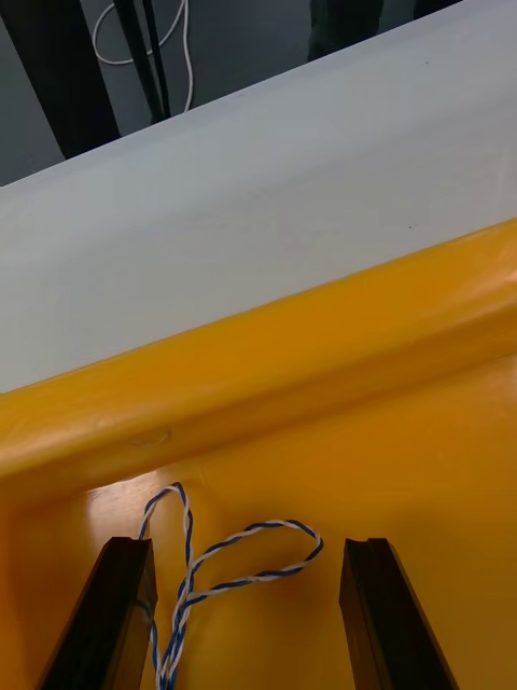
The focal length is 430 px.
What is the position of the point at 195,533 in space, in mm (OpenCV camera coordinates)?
(-17, 60, 134)

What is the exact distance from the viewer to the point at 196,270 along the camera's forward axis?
6.07 inches

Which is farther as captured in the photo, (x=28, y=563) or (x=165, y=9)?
(x=165, y=9)

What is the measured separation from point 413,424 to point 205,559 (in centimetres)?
7.6

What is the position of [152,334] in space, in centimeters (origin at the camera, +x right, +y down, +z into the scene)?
(-3.4, -0.4, 15.1)

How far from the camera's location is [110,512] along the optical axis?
0.459 feet

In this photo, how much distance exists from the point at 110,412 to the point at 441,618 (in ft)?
0.362

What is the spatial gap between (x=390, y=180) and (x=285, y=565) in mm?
133

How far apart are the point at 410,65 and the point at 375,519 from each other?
163 millimetres

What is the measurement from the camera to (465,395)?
13.0cm

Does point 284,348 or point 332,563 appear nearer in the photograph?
point 284,348

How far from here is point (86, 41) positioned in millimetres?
220

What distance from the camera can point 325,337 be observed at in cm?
7.4

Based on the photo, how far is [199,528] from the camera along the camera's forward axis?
134 mm

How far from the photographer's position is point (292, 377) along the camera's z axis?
0.245 feet

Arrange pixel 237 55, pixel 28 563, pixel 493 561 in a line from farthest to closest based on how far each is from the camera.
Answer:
pixel 237 55, pixel 28 563, pixel 493 561

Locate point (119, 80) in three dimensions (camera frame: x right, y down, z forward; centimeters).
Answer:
(-33.6, -68.0, 108.3)

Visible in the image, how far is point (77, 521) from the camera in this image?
0.463 feet

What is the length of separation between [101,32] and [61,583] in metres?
1.384

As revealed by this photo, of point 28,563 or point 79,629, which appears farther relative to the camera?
point 28,563

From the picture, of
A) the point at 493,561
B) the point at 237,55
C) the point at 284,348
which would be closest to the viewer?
the point at 284,348

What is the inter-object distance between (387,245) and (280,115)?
0.067 meters

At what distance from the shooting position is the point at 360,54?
16.3 centimetres
